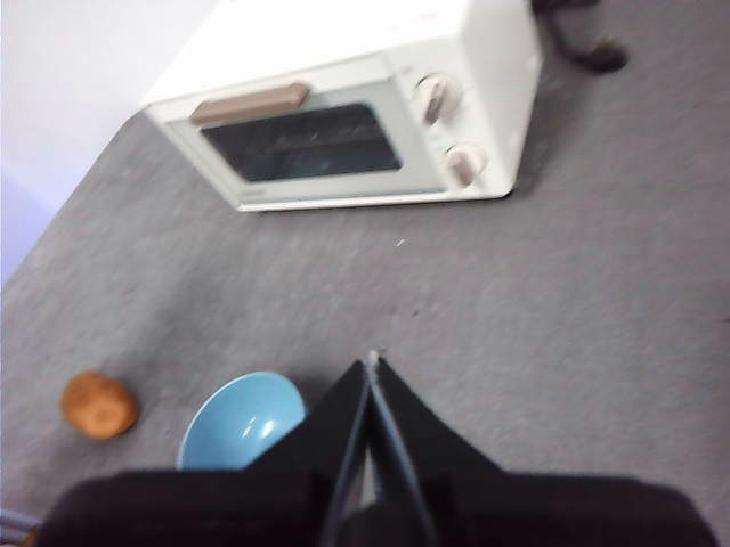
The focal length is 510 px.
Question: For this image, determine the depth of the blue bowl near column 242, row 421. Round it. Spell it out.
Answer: Forty-seven centimetres

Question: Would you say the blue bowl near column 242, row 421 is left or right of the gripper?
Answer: Left

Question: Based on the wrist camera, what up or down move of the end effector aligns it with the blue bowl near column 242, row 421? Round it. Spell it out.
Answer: Down: twenty-three centimetres

